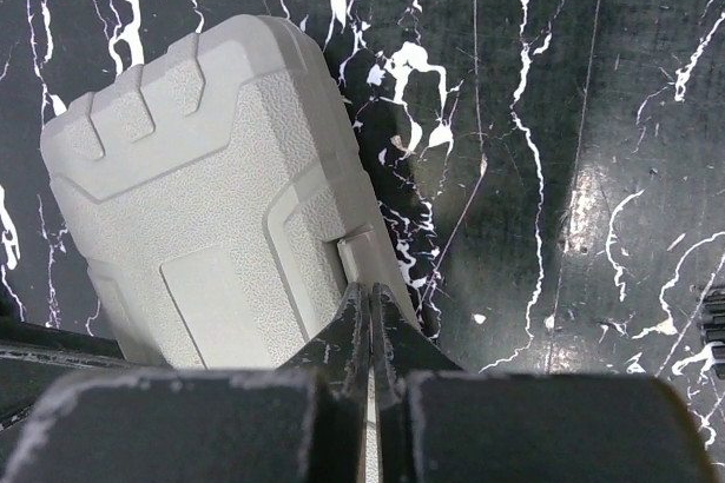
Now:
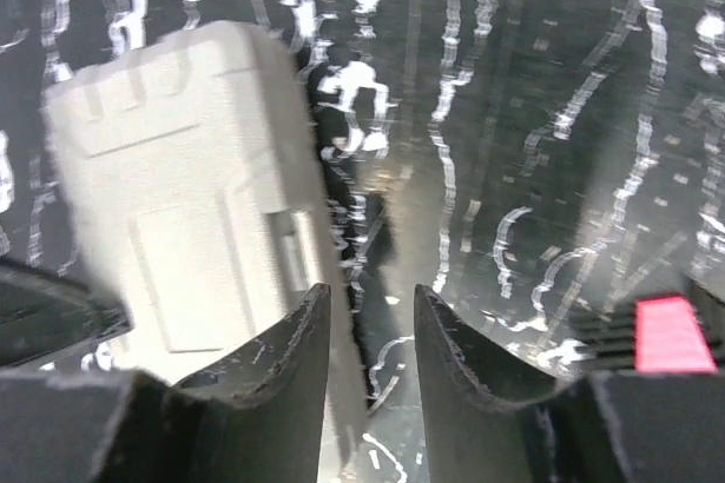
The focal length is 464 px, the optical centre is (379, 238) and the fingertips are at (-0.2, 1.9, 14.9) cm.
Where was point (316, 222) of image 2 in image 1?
[379, 240]
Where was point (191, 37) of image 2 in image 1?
[202, 41]
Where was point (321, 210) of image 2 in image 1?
[382, 225]
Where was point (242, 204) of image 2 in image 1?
[293, 234]
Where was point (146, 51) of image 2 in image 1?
[150, 67]
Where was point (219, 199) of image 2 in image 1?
[264, 232]
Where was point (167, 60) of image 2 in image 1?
[178, 74]
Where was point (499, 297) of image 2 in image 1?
[612, 300]
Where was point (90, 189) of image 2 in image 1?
[105, 238]
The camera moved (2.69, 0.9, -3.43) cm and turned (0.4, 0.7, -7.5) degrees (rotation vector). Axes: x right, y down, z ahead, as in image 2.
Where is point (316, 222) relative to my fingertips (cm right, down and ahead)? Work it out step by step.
In image 1: (379, 240)
Lens distortion: small
Corrected for the turn = (379, 240) rotated by (-0.4, -0.7, 7.5) degrees = (373, 243)
Disparity in x = 373 - 316 = 57 px
Pixels from centre = 373 - 379 = -6 px
Depth = (focal length * move right - pixels from centre * move ahead) / disparity = (464 * 2.69 - (-6) * (-3.43)) / 57 = (1248.16 - 20.58) / 57 = 1227.58 / 57 = 21.5 cm
Right of the camera = (x - centre x) * depth / focal length = (316 - 379) * 21.5 / 464 = -2.9 cm
Down from the camera = (y - centre y) * depth / focal length = (222 - 238) * 21.5 / 464 = -0.7 cm
Offset = (right, down, depth) - fingertips = (-2.9, -0.7, 21.5) - (-0.2, 1.9, 14.9) = (-2.7, -2.6, 6.6) cm
Would the fingertips close on that exact spot? no
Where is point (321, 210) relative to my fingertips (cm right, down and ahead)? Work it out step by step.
In image 1: (382, 225)
Lens distortion: small
Corrected for the turn = (382, 225) rotated by (-0.4, -0.7, 7.5) degrees = (378, 228)
Disparity in x = 378 - 321 = 57 px
Pixels from centre = 378 - 379 = -1 px
Depth = (focal length * move right - pixels from centre * move ahead) / disparity = (464 * 2.69 - (-1) * (-3.43)) / 57 = (1248.16 - 3.43) / 57 = 1244.73 / 57 = 21.8 cm
Right of the camera = (x - centre x) * depth / focal length = (321 - 379) * 21.8 / 464 = -2.7 cm
Down from the camera = (y - centre y) * depth / focal length = (210 - 238) * 21.8 / 464 = -1.3 cm
Offset = (right, down, depth) - fingertips = (-2.7, -1.3, 21.8) - (-0.2, 1.9, 14.9) = (-2.5, -3.2, 6.9) cm
Would the fingertips close on that exact spot? no
